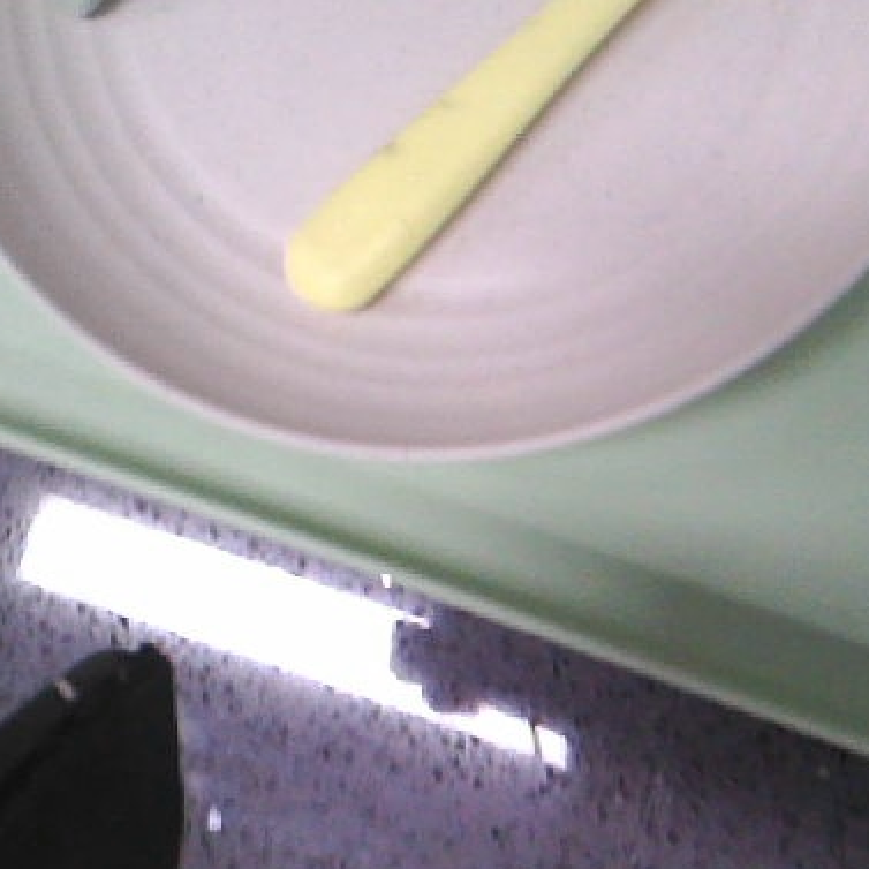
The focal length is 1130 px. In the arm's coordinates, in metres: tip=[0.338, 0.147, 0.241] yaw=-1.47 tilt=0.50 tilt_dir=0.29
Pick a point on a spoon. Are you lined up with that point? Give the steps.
Spoon: pixel (374, 222)
Spot straight below the gripper: (593, 643)
Gap right in the image: about -0.042 m
Gap up in the image: about 0.088 m
Image right, in the arm's axes = (cos(yaw), sin(yaw)) = (cos(-1.47), sin(-1.47)) = (0.101, -0.995)
Image up, in the arm's axes = (-sin(yaw), cos(yaw)) = (0.995, 0.101)
Move = gap right * image right + gap up * image up = -0.042 * (0.101, -0.995) + 0.088 * (0.995, 0.101) = (0.083, 0.051) m
Target = tip + move = (0.338, 0.147) + (0.083, 0.051) = (0.421, 0.198) m
Distance to move = sqrt(0.083^2 + 0.051^2) = 0.097 m
Lined up (within 0.02 m)? 0.097 >= 0.02, so no
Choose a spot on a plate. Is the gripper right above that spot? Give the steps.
Plate: pixel (771, 118)
Spot straight below the gripper: (593, 643)
Gap right in the image: about 0.041 m
Gap up in the image: about 0.108 m
Image right, in the arm's axes = (cos(yaw), sin(yaw)) = (cos(-1.47), sin(-1.47)) = (0.101, -0.995)
Image up, in the arm's axes = (-sin(yaw), cos(yaw)) = (0.995, 0.101)
Move = gap right * image right + gap up * image up = 0.041 * (0.101, -0.995) + 0.108 * (0.995, 0.101) = (0.112, -0.030) m
Target = tip + move = (0.338, 0.147) + (0.112, -0.030) = (0.450, 0.117) m
Distance to move = sqrt(0.112^2 + (-0.030)^2) = 0.116 m
Lined up (within 0.02 m)? 0.116 >= 0.02, so no
